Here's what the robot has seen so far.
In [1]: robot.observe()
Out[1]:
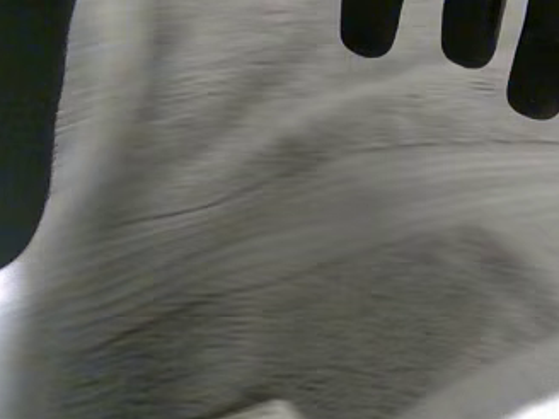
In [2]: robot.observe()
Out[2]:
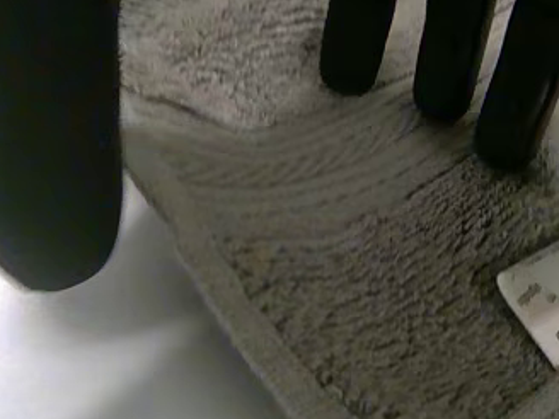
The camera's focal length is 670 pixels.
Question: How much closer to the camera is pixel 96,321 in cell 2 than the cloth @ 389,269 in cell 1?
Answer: 12.0 centimeters

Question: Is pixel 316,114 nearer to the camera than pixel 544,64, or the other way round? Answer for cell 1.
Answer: pixel 544,64

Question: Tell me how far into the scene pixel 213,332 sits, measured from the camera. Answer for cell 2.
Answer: 11.6 centimeters

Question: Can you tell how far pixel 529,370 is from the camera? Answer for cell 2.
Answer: 11.6 centimeters

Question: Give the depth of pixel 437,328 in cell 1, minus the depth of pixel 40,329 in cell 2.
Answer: 11.4 centimeters

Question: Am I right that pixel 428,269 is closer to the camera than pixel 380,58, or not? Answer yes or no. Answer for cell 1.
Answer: yes

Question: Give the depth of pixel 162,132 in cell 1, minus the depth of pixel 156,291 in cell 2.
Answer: 11.6 centimeters

